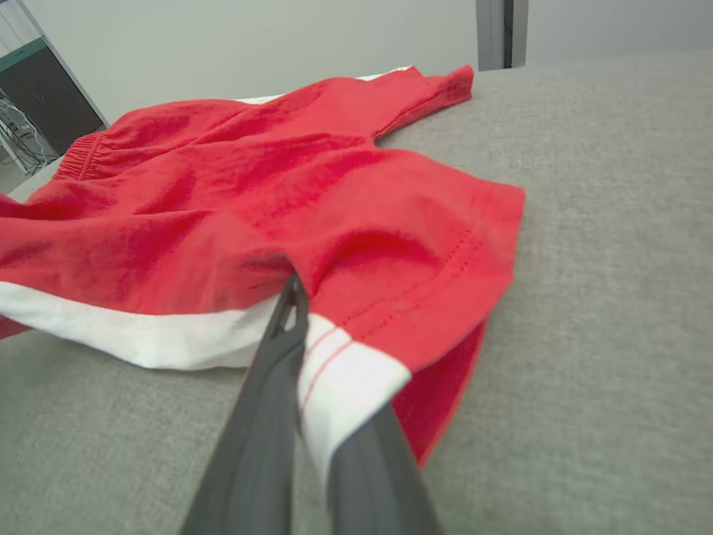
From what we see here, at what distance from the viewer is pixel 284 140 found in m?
0.215

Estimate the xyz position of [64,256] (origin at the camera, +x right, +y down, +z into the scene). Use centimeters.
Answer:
(-12.7, -0.5, 14.3)

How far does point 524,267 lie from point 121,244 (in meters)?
0.169

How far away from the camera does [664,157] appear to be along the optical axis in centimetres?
17.3

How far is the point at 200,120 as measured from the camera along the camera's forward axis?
0.892 feet

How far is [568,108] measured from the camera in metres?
0.223

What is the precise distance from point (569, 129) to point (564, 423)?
0.163 metres

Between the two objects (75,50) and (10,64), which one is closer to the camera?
(75,50)

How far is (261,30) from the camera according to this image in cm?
61.7

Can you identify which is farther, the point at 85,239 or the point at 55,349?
the point at 55,349

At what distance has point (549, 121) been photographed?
216 mm

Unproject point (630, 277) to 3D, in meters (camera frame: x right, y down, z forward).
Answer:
(0.095, 0.003, 0.135)

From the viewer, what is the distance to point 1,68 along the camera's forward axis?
4.507 ft

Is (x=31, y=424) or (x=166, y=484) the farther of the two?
(x=31, y=424)

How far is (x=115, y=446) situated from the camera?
137mm

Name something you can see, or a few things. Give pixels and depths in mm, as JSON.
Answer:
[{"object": "dark cabinet", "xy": [44, 96], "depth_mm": 1572}]

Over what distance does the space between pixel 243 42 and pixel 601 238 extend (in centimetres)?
71.1

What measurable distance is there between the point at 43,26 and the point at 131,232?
105.4cm
